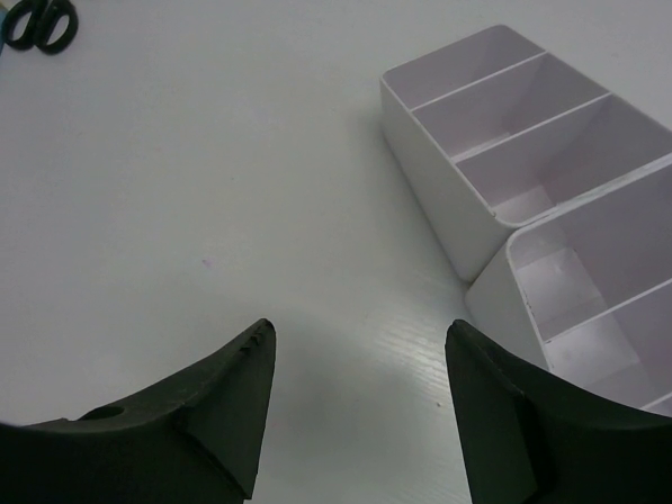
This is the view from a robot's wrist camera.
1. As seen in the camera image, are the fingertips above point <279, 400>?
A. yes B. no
A.
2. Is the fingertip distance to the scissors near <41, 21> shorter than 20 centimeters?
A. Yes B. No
B.
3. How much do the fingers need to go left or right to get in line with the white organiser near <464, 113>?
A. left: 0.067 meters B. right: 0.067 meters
B.
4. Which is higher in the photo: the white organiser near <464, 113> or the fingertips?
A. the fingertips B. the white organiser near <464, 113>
B.
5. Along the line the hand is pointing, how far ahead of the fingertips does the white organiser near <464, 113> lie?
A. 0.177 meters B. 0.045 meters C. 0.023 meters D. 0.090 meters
A.
